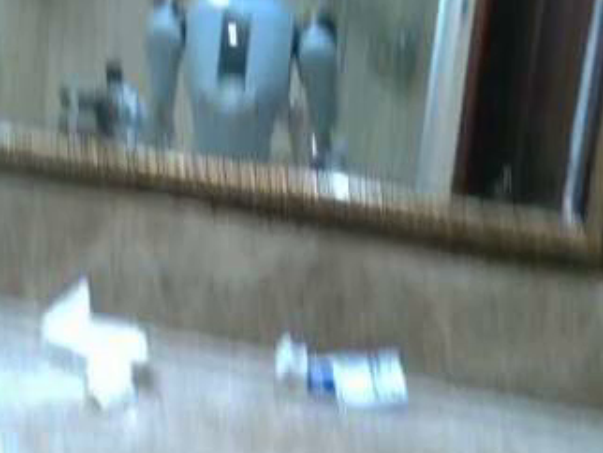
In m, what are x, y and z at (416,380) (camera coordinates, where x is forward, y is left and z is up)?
(0.761, -0.140, -0.144)

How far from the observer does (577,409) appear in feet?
2.483

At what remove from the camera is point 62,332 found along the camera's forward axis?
27.00 inches

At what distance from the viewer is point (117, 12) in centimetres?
233.6

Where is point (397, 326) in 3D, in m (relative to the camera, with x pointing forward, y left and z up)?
(0.759, -0.116, -0.094)

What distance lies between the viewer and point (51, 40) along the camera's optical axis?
2330 mm

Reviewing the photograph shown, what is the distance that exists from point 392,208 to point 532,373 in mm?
227

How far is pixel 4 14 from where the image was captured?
2.204 m

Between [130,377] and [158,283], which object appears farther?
[158,283]

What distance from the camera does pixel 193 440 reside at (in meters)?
0.556

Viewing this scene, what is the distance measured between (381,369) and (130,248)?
1.096ft

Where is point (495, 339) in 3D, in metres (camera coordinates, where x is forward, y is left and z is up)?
(0.757, -0.231, -0.104)

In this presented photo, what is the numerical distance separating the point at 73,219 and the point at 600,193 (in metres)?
0.642

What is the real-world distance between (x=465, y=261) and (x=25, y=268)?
562mm

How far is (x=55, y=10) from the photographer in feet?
7.685

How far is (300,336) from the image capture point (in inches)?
29.99

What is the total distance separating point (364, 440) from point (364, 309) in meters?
0.170

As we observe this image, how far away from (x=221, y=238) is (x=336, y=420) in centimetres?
23.0

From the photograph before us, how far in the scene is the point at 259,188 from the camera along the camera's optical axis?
0.750 meters
